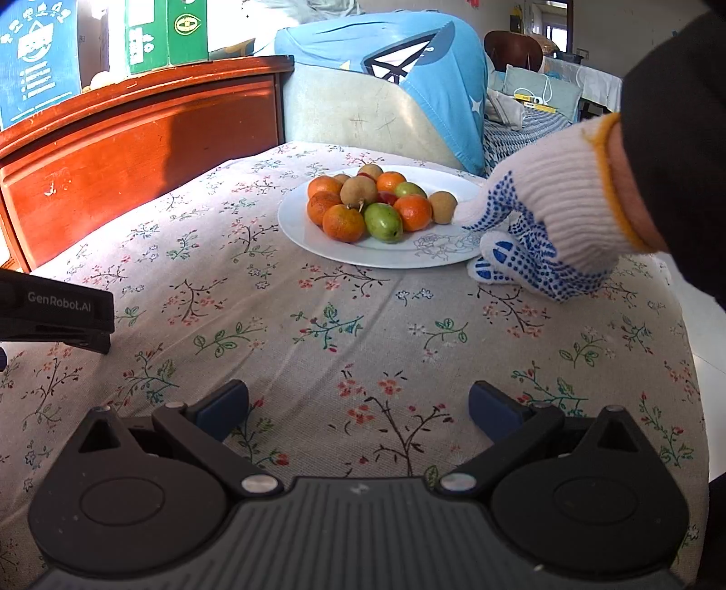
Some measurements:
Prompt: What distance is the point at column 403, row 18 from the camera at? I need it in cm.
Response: 31.7 centimetres.

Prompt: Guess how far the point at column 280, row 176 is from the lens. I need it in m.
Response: 0.393 metres.

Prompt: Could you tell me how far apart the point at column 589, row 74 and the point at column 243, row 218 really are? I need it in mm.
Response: 2467 millimetres.

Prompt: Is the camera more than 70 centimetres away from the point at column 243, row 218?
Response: No.

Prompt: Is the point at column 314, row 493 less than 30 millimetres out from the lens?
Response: No.

